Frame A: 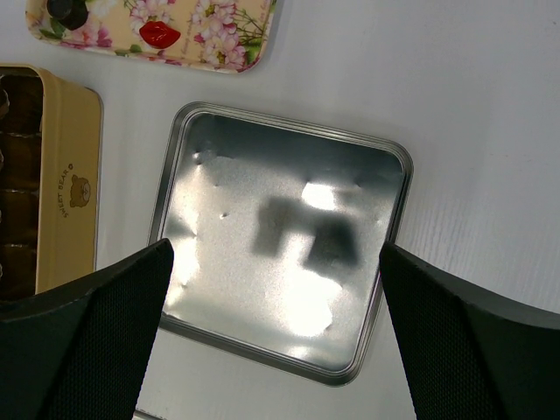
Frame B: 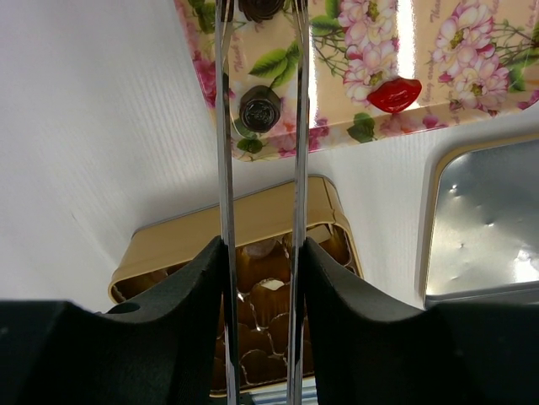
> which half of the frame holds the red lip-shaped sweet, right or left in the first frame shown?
left
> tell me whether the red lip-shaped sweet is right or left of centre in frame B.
right
